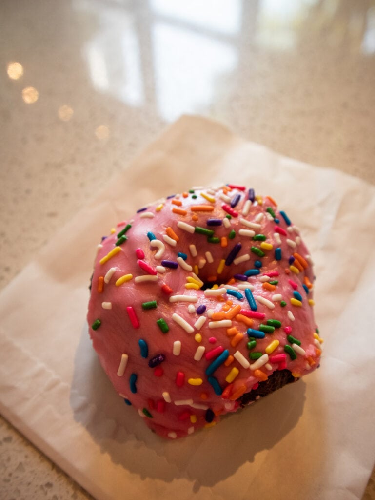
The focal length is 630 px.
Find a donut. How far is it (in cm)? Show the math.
Location: (203, 306)
Edges: (145, 422), (261, 196)
Apparent span = √((261 − 145)² + (422 − 196)²) = 254 px
Physical span ≈ 8.3 cm
Depth = focal length × physical span / apparent span = 630 × 8.3 / 254 = 20.6 cm
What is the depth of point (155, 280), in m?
0.20
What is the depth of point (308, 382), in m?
0.23
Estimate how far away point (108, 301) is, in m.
0.21
